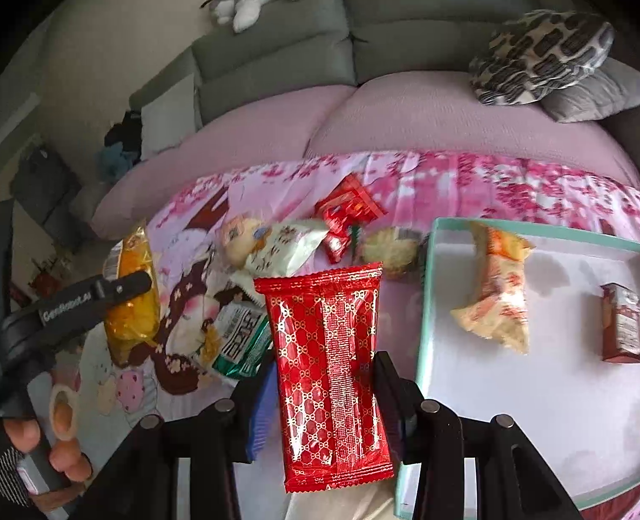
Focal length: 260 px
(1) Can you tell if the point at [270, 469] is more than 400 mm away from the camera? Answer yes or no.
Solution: no
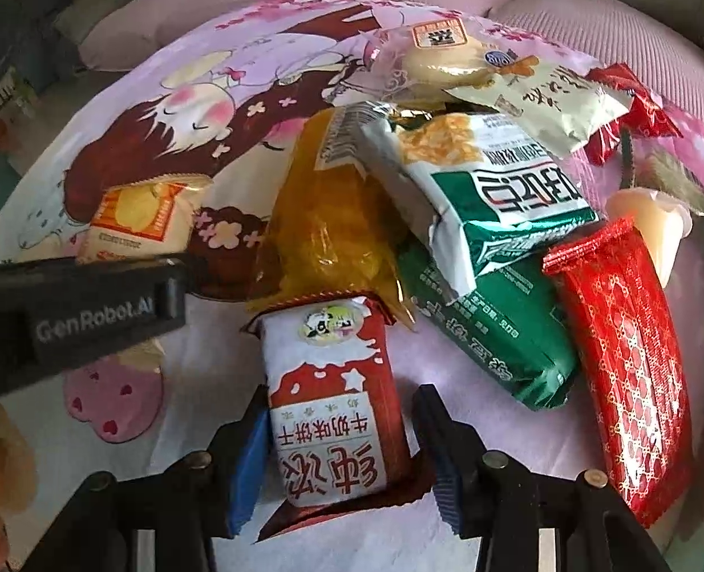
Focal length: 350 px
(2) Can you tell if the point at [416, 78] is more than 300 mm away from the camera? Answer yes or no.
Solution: no
